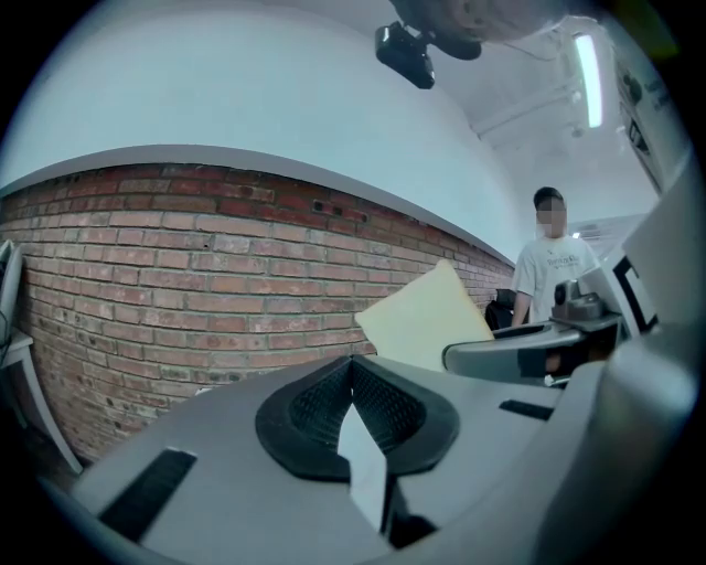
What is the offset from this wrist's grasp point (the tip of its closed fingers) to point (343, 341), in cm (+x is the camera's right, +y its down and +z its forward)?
(-4.0, 17.3, 47.9)

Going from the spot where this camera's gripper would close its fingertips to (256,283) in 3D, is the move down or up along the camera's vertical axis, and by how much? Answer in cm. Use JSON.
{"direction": "up", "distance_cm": 4.4}

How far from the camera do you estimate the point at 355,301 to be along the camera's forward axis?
615 mm

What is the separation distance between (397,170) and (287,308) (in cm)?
62.1

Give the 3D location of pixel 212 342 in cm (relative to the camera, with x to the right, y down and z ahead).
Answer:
(-40.7, 18.3, 38.4)

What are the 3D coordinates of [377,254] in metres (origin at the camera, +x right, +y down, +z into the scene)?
(0.104, -0.104, 0.667)

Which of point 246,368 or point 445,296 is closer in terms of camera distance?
point 445,296

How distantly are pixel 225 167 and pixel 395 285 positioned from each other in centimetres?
77.0

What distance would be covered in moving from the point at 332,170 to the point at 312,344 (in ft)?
1.794

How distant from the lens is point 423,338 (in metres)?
0.140

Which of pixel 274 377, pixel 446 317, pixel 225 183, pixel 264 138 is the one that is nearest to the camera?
pixel 274 377

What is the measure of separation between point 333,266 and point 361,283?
126 millimetres

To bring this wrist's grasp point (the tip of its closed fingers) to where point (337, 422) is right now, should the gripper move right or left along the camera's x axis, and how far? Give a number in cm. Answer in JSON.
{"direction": "left", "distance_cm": 1.8}

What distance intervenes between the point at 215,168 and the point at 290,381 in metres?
0.639

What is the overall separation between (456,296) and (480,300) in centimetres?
146.2

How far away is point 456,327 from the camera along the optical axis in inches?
5.07

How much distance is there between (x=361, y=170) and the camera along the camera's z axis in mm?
467

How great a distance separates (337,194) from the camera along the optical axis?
577 millimetres

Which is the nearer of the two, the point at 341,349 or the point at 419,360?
the point at 419,360

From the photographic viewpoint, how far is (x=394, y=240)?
712mm

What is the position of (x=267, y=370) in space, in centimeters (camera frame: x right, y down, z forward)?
(-26.8, 28.7, 45.7)

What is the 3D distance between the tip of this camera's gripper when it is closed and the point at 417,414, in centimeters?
5.8

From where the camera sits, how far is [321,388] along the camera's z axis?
0.077 meters

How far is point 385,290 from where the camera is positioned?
68.4 cm

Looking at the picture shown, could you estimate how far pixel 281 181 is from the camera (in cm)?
48.1

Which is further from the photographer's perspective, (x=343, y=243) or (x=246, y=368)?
(x=343, y=243)

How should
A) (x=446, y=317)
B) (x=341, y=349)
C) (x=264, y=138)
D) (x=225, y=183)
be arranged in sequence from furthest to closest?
(x=341, y=349), (x=225, y=183), (x=264, y=138), (x=446, y=317)
